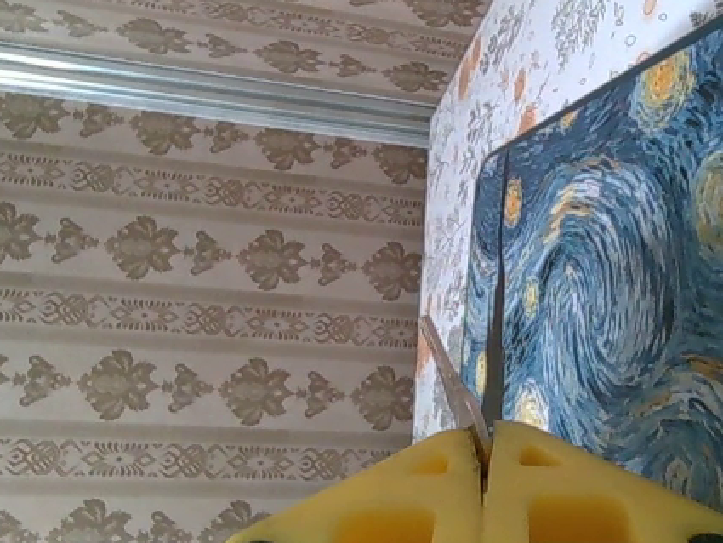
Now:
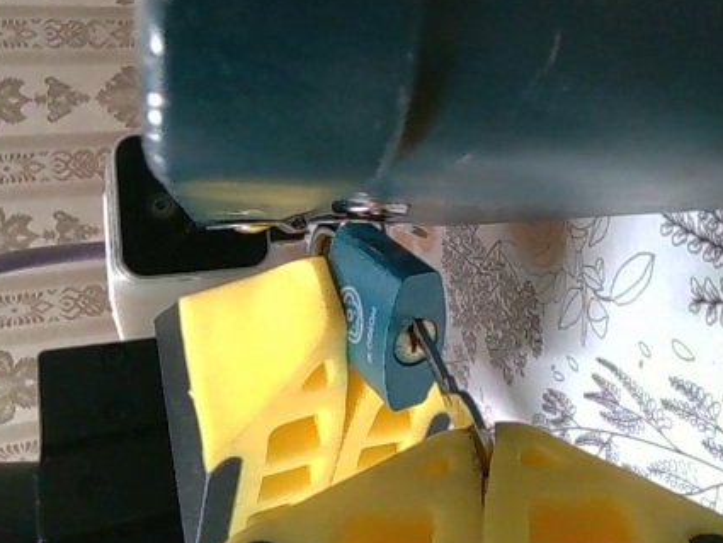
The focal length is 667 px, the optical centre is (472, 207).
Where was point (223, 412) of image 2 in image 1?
out of view
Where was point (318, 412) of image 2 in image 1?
out of view
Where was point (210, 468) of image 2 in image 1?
out of view
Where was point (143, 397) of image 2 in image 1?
out of view
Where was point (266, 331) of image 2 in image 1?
out of view
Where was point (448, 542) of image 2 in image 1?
on the gripper
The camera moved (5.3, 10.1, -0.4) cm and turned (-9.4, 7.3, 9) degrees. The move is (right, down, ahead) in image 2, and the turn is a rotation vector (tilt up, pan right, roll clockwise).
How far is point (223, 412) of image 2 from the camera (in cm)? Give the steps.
In image 1: out of view, so can't triangulate
Depth ≈ 11.7 cm
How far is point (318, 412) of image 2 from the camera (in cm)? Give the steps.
In image 1: out of view, so can't triangulate
Depth ≈ 12.3 cm
